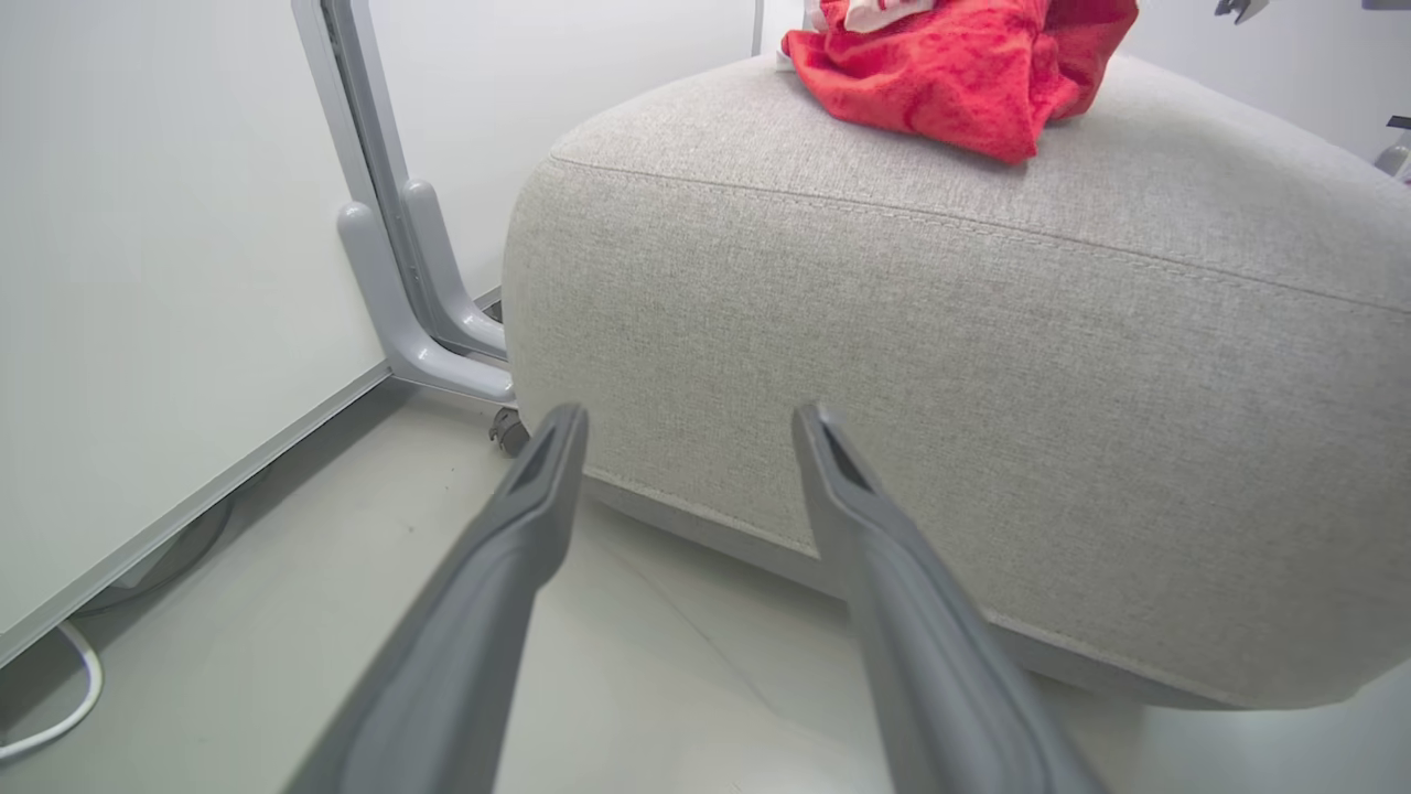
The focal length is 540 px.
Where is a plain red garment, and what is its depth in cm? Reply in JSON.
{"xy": [987, 67], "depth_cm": 23.1}
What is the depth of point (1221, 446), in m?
0.213
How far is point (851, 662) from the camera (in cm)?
41.4
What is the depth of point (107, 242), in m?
0.332
